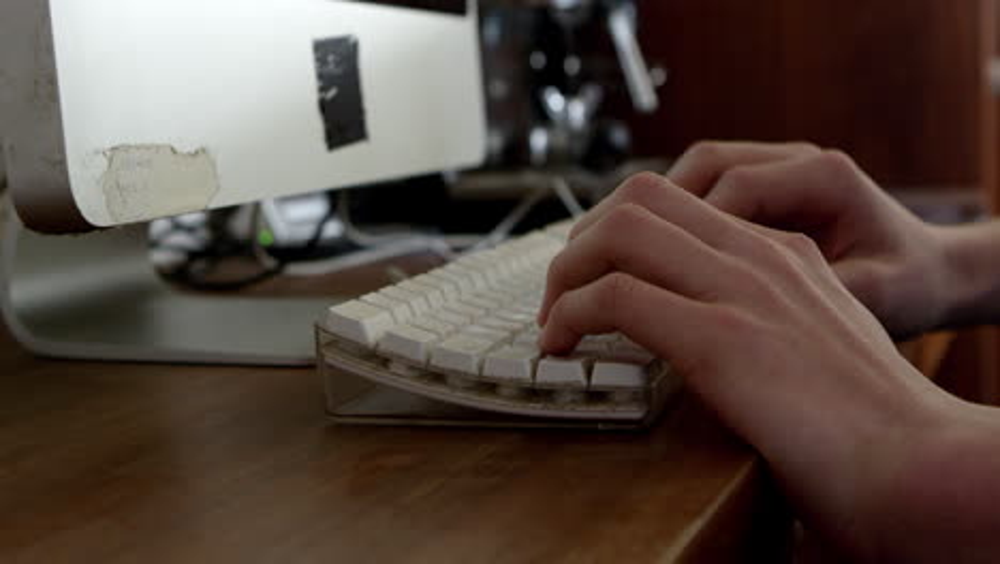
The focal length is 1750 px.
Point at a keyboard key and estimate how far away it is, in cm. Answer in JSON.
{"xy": [360, 321], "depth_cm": 77.1}
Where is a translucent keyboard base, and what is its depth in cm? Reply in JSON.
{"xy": [471, 396], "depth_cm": 75.4}
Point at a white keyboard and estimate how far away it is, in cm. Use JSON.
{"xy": [492, 342], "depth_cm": 76.9}
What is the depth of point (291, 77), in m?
1.015
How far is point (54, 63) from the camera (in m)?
0.797
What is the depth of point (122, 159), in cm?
83.3
